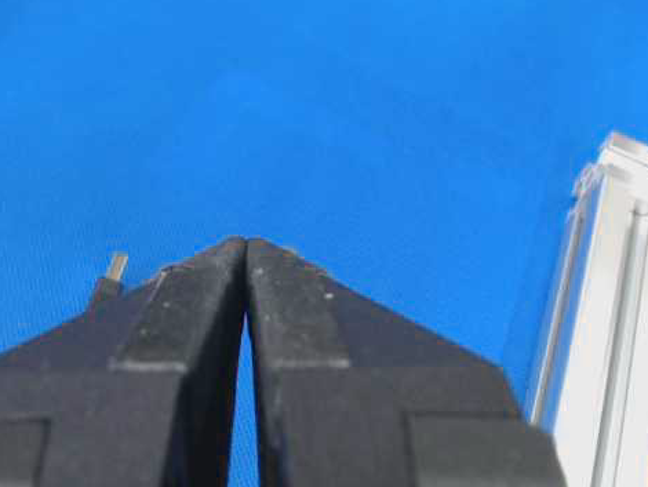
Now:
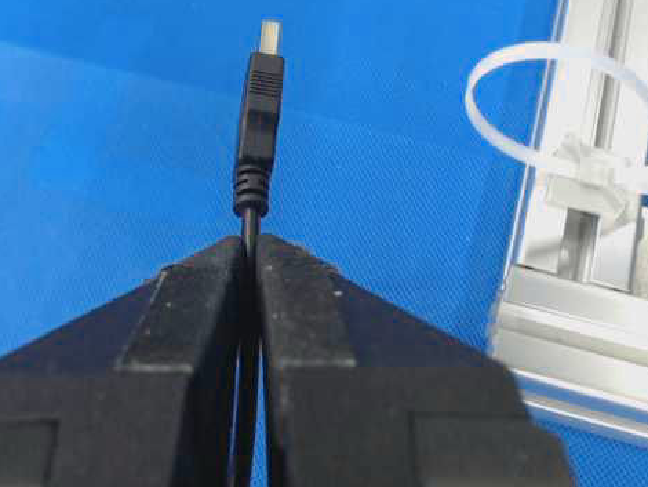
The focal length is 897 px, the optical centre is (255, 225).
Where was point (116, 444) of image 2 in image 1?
on the gripper
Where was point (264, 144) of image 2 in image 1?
moved
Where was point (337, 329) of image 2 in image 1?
on the gripper
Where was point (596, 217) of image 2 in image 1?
out of view
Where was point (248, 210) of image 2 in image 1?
moved
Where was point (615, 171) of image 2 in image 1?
out of view
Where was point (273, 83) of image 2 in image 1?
moved
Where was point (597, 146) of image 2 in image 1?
out of view
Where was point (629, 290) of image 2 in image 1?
out of view
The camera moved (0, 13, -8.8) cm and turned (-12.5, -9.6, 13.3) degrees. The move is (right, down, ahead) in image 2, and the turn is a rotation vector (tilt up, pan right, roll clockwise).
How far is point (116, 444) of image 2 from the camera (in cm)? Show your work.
In image 1: it moves with the camera, so can't triangulate
Depth ≈ 7.1 cm
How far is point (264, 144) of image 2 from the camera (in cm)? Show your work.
In image 1: it moved, so can't triangulate
Depth ≈ 16.6 cm
